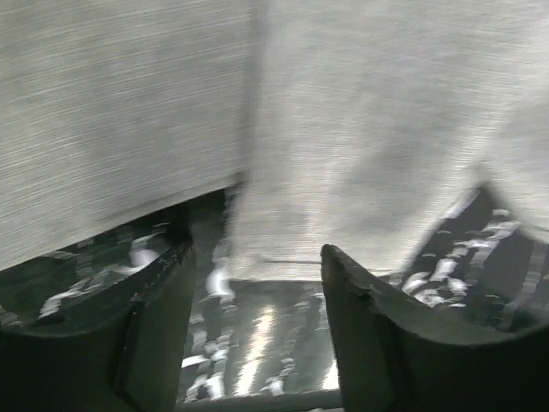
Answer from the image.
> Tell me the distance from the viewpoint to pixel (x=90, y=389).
6.1 centimeters
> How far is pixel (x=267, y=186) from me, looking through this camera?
15.3 centimeters
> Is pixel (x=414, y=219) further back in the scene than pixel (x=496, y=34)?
yes
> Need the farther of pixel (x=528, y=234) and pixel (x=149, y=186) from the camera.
pixel (x=528, y=234)
